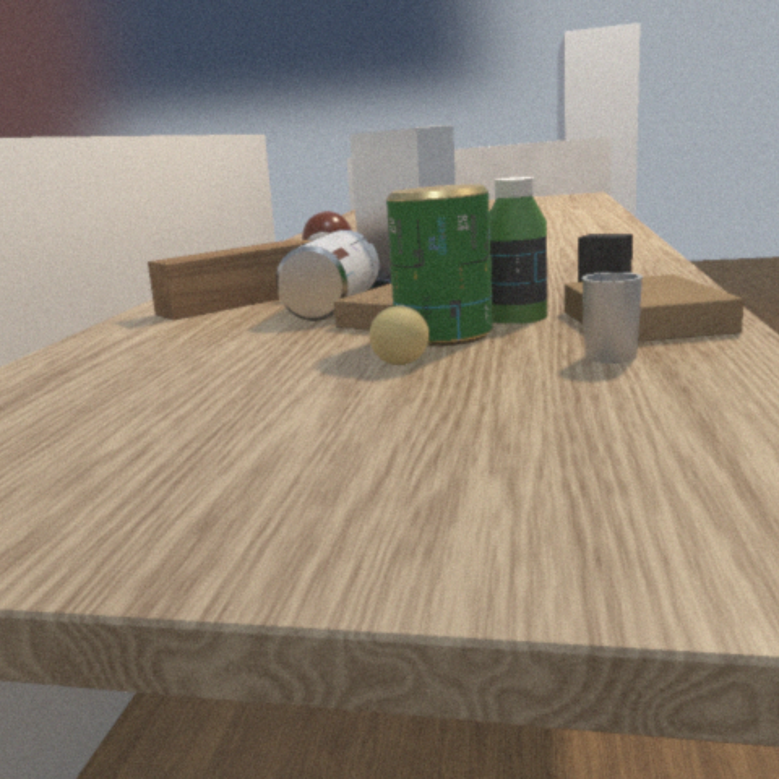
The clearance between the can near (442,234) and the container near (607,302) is 0.081 m.
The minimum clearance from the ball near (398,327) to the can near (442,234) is 0.026 m.
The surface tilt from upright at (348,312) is 0°.
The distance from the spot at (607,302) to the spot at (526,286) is 0.135 m.
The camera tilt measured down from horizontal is 17°.
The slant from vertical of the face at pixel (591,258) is 0°.
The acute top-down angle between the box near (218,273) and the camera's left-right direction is 39°.
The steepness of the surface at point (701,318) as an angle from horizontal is 90°.
